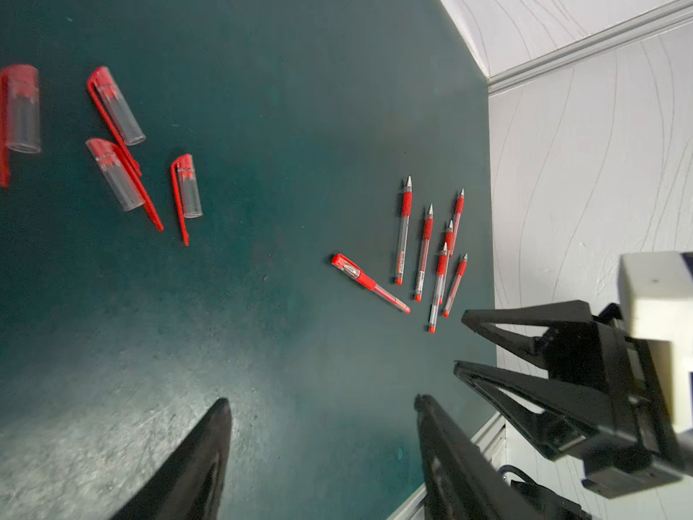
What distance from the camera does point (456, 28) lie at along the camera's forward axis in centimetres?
56.6

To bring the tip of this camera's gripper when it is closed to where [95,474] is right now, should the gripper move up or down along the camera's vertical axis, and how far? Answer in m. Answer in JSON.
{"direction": "down", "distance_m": 0.051}

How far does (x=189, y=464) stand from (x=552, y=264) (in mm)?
768

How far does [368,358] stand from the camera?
31.5 cm

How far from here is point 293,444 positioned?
0.762 ft

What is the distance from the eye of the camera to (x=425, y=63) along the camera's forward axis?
45.1cm

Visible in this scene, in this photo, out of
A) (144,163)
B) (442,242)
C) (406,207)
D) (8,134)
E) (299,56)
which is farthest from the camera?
(442,242)

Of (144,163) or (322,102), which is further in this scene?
(322,102)

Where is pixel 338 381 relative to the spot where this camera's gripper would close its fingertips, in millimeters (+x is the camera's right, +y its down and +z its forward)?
(-1, 59, 180)

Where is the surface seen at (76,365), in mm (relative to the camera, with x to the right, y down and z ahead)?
(-130, 47, 130)

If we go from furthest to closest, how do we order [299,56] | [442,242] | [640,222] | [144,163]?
[640,222] → [442,242] → [299,56] → [144,163]

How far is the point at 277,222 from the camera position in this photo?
8.86 inches

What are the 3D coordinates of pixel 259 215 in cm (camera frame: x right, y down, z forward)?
(-6.6, -3.2, 21.2)

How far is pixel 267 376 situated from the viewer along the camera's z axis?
0.705ft

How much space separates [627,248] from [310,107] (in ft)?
2.188

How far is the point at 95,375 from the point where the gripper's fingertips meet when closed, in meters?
0.124

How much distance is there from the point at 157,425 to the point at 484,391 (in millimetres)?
226

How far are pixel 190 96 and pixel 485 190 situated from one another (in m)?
0.634

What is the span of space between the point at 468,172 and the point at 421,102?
20.8 centimetres

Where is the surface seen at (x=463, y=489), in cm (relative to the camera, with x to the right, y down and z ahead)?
(2.7, 5.0, 7.2)

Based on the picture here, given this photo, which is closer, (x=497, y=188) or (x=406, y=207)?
(x=406, y=207)

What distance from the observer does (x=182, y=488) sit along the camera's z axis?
0.062m

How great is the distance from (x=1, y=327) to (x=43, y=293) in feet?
0.058

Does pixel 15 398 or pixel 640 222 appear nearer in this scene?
pixel 15 398

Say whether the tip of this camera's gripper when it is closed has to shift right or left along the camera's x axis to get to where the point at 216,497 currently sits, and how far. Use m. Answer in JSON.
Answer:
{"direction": "left", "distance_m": 0.030}

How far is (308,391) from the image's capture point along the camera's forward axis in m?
0.246

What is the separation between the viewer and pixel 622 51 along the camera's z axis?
0.625 m
